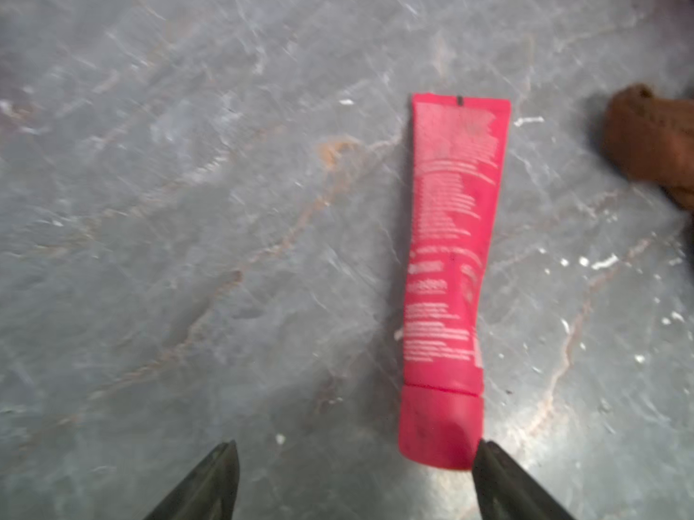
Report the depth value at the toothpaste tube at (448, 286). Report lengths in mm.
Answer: 116 mm.
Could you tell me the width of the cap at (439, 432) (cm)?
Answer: 2.7 cm.
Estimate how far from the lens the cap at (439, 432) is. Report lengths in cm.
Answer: 10.2 cm.
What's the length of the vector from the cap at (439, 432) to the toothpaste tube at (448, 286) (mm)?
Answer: 46 mm.
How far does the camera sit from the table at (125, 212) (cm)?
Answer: 13.7 cm.
